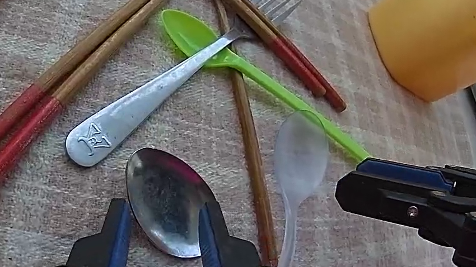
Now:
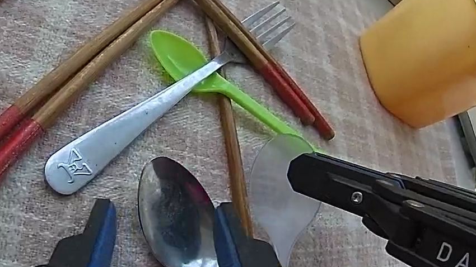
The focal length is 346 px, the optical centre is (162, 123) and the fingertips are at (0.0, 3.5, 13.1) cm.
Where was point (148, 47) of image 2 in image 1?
[160, 26]
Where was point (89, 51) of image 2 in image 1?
[103, 31]
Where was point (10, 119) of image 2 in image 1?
[30, 98]
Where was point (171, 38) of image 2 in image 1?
[181, 17]
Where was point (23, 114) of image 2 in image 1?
[43, 92]
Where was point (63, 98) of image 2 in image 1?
[80, 76]
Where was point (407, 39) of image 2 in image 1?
[414, 13]
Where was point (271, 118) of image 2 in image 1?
[283, 91]
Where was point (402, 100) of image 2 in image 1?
[412, 73]
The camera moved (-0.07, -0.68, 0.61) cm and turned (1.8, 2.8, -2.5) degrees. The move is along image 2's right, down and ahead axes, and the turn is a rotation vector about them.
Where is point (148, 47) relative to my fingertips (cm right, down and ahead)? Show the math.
In image 1: (160, 26)
Lens distortion: too large to triangulate
Depth by eye ≈ 16.7 cm
Right of the camera = (x − centre x) × depth / focal length = (148 − 162) × 16.7 / 346 = -0.7 cm
Down from the camera = (y − centre y) × depth / focal length = (47 − 123) × 16.7 / 346 = -3.7 cm
From the fingertips = (right, down, depth) − fingertips = (-0.7, -3.7, 16.7) − (0.0, 3.5, 13.1) = (-0.7, -7.2, 3.6) cm
If I closed now, would that point be between the fingertips? no
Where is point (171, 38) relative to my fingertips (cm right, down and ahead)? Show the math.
In image 1: (181, 17)
Lens distortion: small
Corrected for the turn = (181, 17) rotated by (-1.8, -2.8, 2.5) degrees = (168, 30)
Parallax in y = 30 − 38 = -8 px, too small to triangulate
Depth by eye ≈ 16.7 cm
Right of the camera = (x − centre x) × depth / focal length = (171 − 162) × 16.7 / 346 = 0.4 cm
Down from the camera = (y − centre y) × depth / focal length = (38 − 123) × 16.7 / 346 = -4.1 cm
From the fingertips = (right, down, depth) − fingertips = (0.4, -4.1, 16.7) − (0.0, 3.5, 13.1) = (0.4, -7.6, 3.6) cm
If I closed now, would that point be between the fingertips? no
